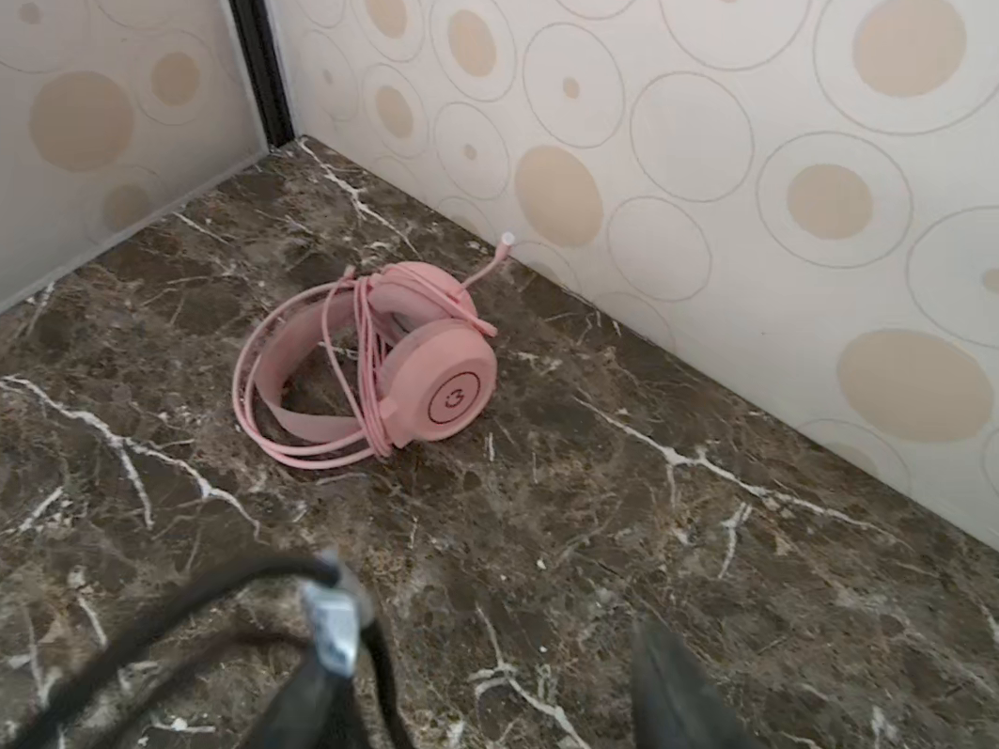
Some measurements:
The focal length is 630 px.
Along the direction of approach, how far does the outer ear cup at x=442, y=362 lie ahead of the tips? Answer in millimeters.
Close to 363 millimeters.
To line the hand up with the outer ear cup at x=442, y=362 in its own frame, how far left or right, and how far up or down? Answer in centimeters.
You'd move 3.6 centimeters to the left and 17.5 centimeters down.
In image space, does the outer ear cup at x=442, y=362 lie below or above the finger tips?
In the 2D image, the outer ear cup at x=442, y=362 is above the finger tips.
